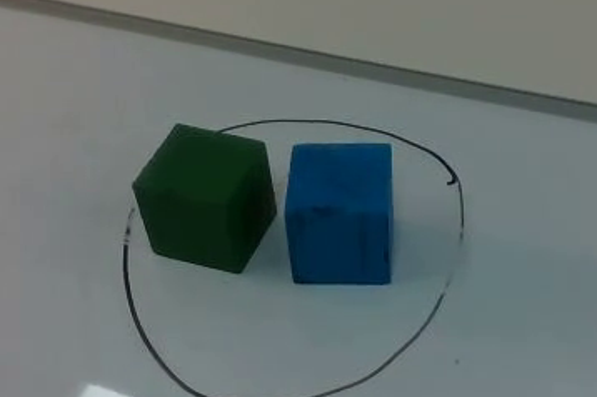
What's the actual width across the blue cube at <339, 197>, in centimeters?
5.0

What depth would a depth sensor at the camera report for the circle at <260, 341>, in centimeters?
49.2

